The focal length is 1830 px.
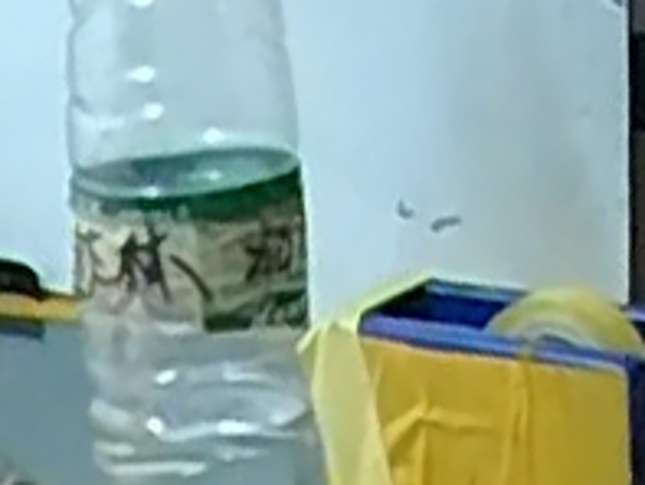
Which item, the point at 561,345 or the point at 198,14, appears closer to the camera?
the point at 561,345

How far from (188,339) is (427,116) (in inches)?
8.29

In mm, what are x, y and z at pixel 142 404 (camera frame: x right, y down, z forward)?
(-50, 45, 514)

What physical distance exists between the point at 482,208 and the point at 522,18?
0.259 feet

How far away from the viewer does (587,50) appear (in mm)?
640

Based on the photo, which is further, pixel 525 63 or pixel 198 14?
pixel 525 63

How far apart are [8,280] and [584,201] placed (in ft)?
0.916

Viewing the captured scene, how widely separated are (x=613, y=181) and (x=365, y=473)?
0.211 meters

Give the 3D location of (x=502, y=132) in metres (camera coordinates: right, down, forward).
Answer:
(0.066, -0.040, 0.666)

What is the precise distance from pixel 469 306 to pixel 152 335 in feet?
0.290

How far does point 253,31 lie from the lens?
509 mm

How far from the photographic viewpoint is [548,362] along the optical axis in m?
0.441

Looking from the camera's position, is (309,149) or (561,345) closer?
(561,345)

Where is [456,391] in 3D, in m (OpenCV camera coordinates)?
(0.034, 0.037, 0.460)

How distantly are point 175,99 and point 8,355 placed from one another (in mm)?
297

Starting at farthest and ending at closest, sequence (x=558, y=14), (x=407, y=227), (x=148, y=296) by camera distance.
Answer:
(x=407, y=227)
(x=558, y=14)
(x=148, y=296)

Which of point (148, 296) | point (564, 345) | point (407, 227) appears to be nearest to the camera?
point (564, 345)

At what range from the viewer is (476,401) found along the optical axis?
1.501ft

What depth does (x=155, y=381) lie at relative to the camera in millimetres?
511

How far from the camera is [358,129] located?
70.7 centimetres

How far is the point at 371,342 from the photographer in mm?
472

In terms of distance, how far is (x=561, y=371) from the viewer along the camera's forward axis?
1.446 feet

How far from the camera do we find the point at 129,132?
491 millimetres
